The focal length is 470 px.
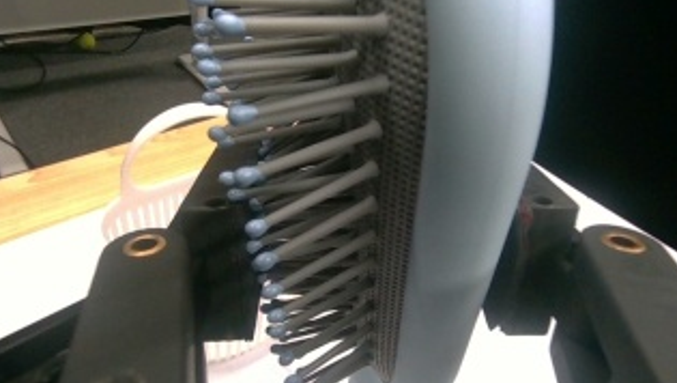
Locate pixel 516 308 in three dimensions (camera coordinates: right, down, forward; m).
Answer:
(0.033, 0.022, 0.087)

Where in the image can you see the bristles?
(310, 155)

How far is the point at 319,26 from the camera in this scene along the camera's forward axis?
2.70 inches

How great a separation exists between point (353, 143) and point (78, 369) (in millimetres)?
48

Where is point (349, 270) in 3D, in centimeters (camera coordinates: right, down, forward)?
(0.2, 1.4, 8.6)

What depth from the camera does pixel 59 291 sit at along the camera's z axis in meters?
0.326

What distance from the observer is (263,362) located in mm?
316

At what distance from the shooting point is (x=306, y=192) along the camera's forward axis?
82 millimetres

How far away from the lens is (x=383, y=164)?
74mm

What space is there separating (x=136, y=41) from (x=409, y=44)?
2.183 metres

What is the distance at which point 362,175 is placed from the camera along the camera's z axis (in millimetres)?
77

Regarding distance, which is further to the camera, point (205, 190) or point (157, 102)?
point (157, 102)

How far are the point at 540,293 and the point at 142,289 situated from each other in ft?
0.224

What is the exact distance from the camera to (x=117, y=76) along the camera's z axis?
174.9cm

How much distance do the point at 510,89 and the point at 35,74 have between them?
1.981 meters

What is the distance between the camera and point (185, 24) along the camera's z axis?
2099 millimetres

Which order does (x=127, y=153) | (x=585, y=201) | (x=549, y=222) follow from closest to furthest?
(x=549, y=222), (x=127, y=153), (x=585, y=201)

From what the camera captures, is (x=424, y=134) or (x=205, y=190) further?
(x=205, y=190)
